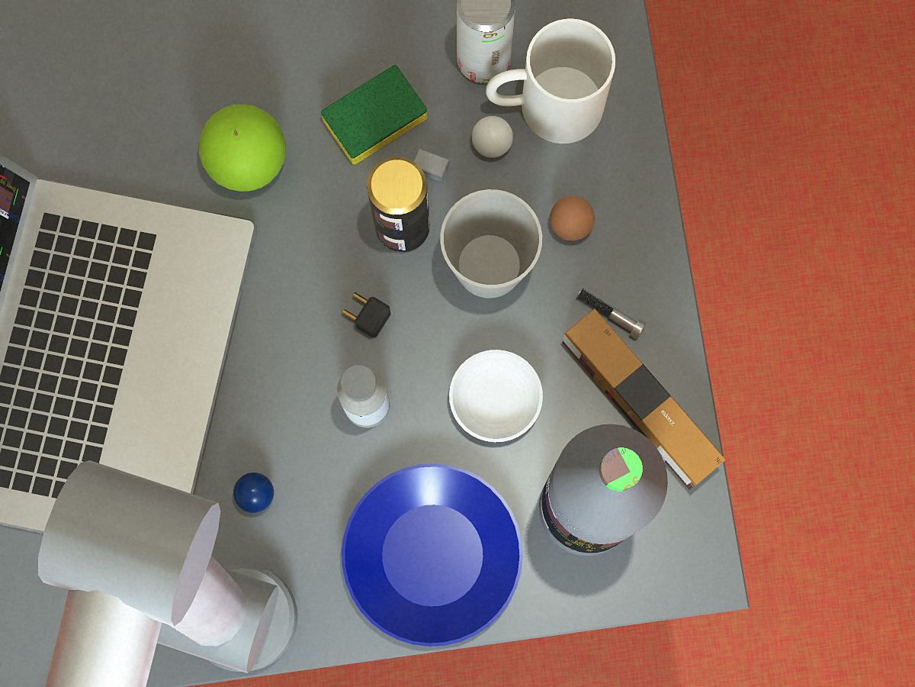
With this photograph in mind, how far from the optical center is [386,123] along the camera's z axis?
4.676ft

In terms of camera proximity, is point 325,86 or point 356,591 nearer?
point 356,591

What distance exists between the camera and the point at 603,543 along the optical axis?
1203 millimetres

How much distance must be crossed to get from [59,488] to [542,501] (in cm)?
44.7

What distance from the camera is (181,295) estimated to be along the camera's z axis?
140.5cm

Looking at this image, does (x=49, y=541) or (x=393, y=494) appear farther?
(x=393, y=494)

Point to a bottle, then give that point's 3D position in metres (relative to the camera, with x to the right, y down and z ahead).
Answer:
[602, 489], at (0.107, 0.108, 1.096)

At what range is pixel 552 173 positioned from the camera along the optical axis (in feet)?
4.729

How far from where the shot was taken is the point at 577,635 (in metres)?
2.021

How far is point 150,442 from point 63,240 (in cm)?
21.5

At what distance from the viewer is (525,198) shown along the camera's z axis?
4.712 ft

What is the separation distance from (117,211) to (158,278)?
0.080 metres

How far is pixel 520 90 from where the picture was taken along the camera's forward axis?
4.785 feet

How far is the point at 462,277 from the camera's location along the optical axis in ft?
4.335

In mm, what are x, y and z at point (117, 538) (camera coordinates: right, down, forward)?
(-184, 105, 801)

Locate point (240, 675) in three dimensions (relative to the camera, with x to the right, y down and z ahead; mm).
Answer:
(-197, 301, 1346)

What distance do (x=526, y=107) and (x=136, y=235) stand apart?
1.290 ft
